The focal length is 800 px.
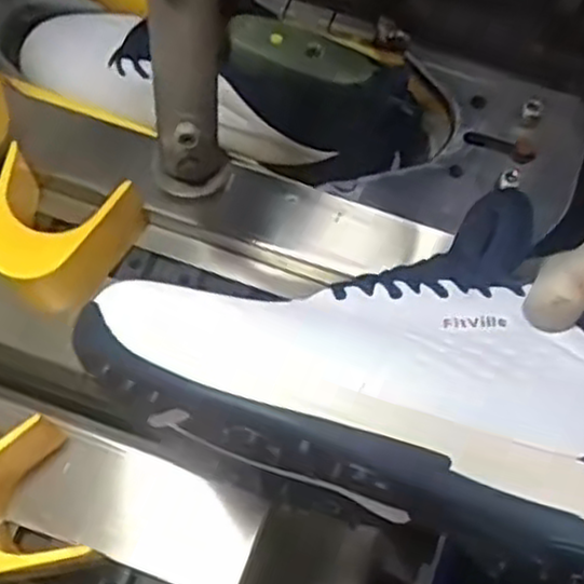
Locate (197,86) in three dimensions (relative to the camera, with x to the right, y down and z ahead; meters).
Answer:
(-0.049, -0.105, 0.427)

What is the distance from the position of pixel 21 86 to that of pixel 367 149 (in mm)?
271

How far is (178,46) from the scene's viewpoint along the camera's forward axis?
1.332 feet

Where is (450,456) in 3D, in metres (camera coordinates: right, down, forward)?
(0.066, 0.068, 0.324)

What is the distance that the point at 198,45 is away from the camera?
40.6 cm

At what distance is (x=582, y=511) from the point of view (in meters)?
0.31

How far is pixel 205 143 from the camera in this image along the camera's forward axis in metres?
0.46

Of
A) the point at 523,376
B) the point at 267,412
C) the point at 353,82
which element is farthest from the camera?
the point at 353,82

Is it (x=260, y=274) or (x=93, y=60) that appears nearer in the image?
(x=260, y=274)

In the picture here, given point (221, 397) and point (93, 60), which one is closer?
point (221, 397)

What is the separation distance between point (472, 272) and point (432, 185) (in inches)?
8.23

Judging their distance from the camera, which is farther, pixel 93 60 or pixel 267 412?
pixel 93 60

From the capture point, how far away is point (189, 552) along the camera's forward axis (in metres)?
0.58

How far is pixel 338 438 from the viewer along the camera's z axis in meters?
0.31

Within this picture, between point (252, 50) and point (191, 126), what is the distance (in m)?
0.17

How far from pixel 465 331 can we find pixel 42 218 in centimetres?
35.9

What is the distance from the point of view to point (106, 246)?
571 mm

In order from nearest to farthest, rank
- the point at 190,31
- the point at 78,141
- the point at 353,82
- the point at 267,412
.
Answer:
1. the point at 267,412
2. the point at 190,31
3. the point at 353,82
4. the point at 78,141

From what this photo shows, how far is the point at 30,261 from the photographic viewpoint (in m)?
0.52

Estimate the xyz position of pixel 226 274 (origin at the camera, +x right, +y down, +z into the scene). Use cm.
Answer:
(-4.7, -1.2, 58.1)

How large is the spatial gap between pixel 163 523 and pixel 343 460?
0.31m

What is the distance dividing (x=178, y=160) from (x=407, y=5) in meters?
0.28

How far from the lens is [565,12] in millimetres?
597
